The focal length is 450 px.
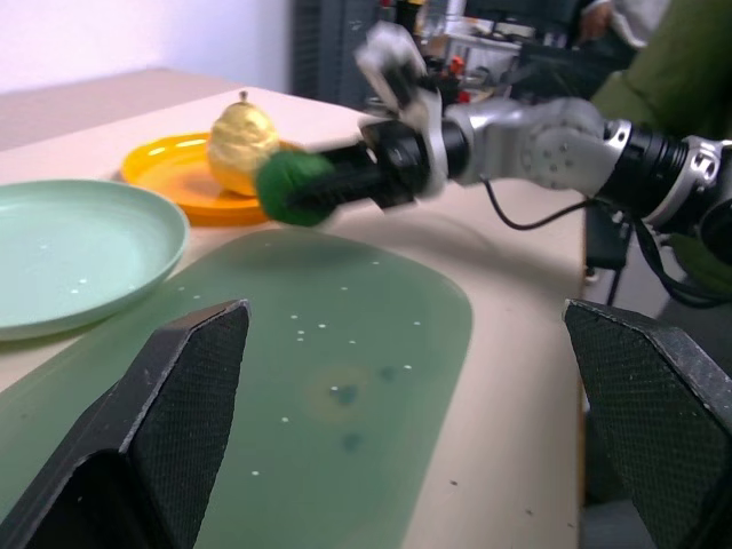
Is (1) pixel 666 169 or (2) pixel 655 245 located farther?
(2) pixel 655 245

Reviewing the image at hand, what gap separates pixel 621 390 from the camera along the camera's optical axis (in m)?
0.080

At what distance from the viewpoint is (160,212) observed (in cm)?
36.8

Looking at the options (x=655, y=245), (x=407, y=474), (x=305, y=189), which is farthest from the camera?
(x=655, y=245)

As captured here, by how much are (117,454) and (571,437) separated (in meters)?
0.251

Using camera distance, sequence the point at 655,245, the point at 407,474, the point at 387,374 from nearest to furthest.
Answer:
the point at 407,474 → the point at 387,374 → the point at 655,245

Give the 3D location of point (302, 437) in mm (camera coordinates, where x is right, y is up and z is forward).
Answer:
(-32, -80, 224)

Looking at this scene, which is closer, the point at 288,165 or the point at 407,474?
the point at 407,474

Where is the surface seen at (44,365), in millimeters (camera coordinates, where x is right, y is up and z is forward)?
(-176, -48, 243)

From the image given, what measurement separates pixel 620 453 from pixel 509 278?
306 millimetres

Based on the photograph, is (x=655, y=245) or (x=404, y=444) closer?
(x=404, y=444)

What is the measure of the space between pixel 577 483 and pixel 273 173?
0.263m

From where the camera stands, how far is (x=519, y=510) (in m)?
0.209

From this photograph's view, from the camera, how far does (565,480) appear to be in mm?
226

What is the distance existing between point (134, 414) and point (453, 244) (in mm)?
375

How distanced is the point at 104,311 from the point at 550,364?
0.924 feet

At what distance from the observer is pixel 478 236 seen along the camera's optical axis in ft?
1.424

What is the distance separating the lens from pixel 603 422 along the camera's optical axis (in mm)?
87

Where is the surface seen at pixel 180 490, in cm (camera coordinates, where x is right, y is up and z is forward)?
(-2.8, -3.2, 6.7)

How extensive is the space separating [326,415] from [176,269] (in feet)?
0.562

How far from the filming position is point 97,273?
31.3 centimetres

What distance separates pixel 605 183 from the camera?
33.1 centimetres

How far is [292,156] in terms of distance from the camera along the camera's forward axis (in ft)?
1.048
